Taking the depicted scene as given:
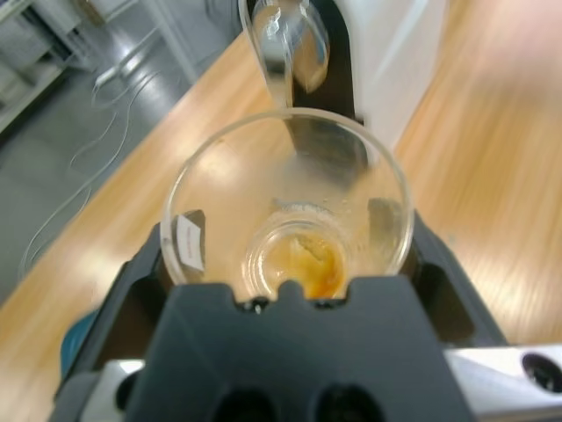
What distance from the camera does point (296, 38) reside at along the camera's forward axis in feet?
0.579

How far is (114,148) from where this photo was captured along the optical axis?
1.846 m

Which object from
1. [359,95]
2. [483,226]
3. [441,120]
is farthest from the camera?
[441,120]

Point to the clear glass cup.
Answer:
(288, 206)

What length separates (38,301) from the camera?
387 millimetres

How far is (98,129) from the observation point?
2011mm

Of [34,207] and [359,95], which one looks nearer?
[359,95]

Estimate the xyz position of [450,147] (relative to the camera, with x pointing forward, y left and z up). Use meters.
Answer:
(0.313, -0.196, 0.097)

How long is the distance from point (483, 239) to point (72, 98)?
3290mm

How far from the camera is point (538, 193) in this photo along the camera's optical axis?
10.35 inches

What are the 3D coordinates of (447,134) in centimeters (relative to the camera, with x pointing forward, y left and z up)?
(32.2, -19.9, 11.6)

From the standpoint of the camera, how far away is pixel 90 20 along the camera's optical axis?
239.7cm

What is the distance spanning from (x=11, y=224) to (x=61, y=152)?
25.03 inches

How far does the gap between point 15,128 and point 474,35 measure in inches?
144.59

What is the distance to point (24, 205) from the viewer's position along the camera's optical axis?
1.863 m

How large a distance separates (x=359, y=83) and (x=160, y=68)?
101.48 inches

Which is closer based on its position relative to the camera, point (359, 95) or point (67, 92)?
point (359, 95)

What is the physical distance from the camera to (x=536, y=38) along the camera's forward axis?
0.345m
